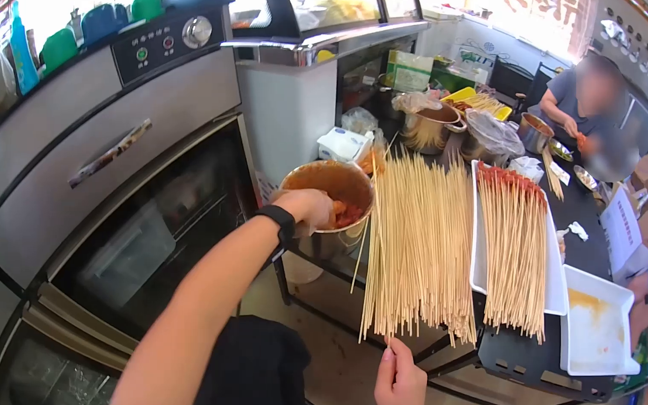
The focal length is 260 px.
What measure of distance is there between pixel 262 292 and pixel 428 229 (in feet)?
2.10

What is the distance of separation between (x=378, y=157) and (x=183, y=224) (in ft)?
1.81

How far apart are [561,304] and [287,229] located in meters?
0.53

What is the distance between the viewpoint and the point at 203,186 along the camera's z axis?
694mm

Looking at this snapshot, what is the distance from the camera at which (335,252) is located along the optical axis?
1.584 feet

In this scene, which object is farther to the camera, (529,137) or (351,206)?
(529,137)

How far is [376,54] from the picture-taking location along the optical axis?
82.8 cm

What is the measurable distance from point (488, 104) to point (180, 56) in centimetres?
112.3

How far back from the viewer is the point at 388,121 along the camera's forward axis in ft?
2.92

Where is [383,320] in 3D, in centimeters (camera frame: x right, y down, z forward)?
(9.6, 18.9, 38.7)

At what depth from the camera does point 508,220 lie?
46.5 cm

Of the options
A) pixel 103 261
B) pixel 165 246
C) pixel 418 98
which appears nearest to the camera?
pixel 103 261

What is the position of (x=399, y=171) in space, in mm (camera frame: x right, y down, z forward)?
(183, -77, 620)

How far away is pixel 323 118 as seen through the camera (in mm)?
637

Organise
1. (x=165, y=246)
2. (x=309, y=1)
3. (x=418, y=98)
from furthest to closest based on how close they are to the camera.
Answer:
(x=309, y=1) → (x=418, y=98) → (x=165, y=246)

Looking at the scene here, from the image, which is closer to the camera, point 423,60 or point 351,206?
point 351,206

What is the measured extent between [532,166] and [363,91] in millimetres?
624

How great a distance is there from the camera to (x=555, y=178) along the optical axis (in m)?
0.66

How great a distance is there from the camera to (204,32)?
33.7 cm

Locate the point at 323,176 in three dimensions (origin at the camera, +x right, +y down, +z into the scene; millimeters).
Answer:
(-1, -48, 486)

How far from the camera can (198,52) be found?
396 mm

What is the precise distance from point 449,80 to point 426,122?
2.011ft

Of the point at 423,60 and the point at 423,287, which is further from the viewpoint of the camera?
the point at 423,60
